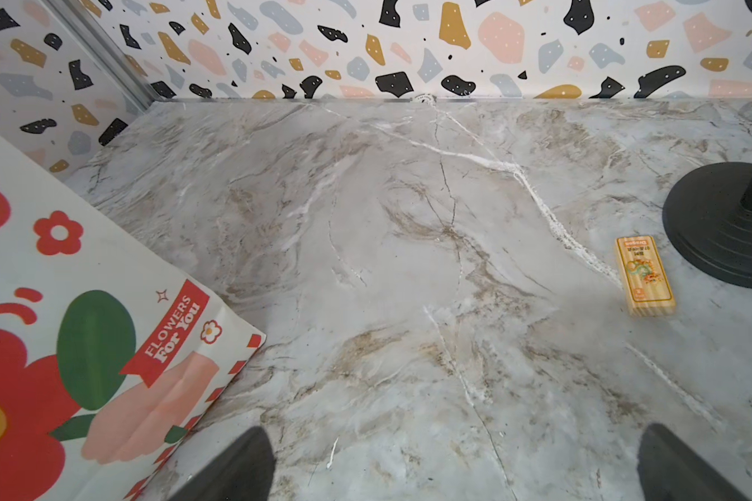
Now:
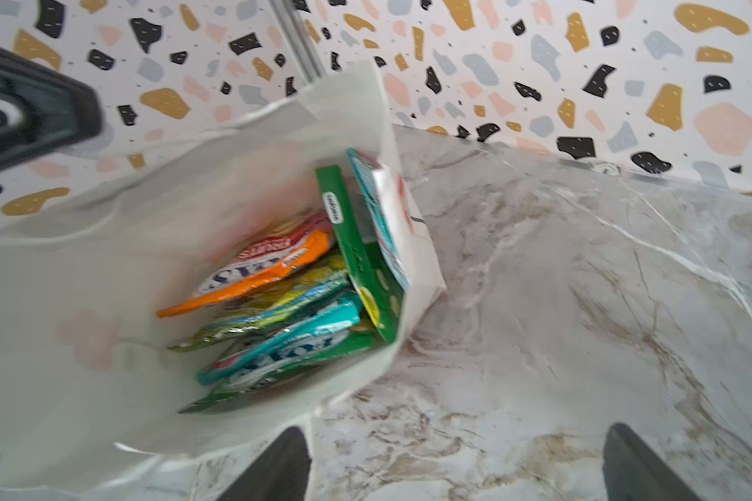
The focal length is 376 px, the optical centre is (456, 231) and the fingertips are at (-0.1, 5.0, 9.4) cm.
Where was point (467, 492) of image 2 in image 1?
[278, 410]
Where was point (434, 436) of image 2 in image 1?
[248, 373]
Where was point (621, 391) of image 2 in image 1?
[422, 279]
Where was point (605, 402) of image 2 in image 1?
[409, 292]
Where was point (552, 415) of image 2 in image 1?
[362, 317]
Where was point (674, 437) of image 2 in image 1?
[463, 302]
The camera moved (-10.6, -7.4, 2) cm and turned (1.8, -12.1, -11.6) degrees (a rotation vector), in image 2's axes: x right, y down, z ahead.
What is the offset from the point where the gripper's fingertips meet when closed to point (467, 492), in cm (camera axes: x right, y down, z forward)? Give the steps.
Same point in image 1: (278, 410)
Lens distortion: small
With the camera's turn undone = (278, 410) rotated by (-1.8, 12.1, 11.6) degrees = (335, 380)
Parallax in x = 335 - 467 = -132 px
Pixels from centre = 335 - 456 = -121 px
Depth = (focal length × move right - pixels from centre × move ahead) / parallax = (376 × (-10.6) - (-121) × 2) / (-132) = (-3985.6 - (-242)) / (-132) = -3743.6 / (-132) = 28.4 cm
Right of the camera ≈ 0.8 cm
Down from the camera ≈ 18.5 cm
From the fingertips = (right, down, depth) - fingertips = (0.8, 18.5, 28.4) - (-0.1, 5.0, 9.4) = (0.9, 13.5, 19.0) cm
Would closing now pinch that exact spot? no
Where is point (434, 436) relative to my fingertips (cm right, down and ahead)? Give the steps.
Same point in image 1: (248, 373)
Lens distortion: small
With the camera's turn undone = (248, 373) rotated by (-1.8, 12.1, 11.6) degrees = (318, 339)
Parallax in x = 318 - 434 = -116 px
Pixels from centre = 318 - 456 = -138 px
Depth = (focal length × move right - pixels from centre × move ahead) / parallax = (376 × (-10.6) - (-138) × 2) / (-116) = (-3985.6 - (-276)) / (-116) = -3709.6 / (-116) = 32.0 cm
Right of the camera ≈ -1.8 cm
Down from the camera ≈ 16.4 cm
From the fingertips = (right, down, depth) - fingertips = (-1.8, 16.4, 32.0) - (-0.1, 5.0, 9.4) = (-1.7, 11.4, 22.6) cm
Would closing now pinch that exact spot? no
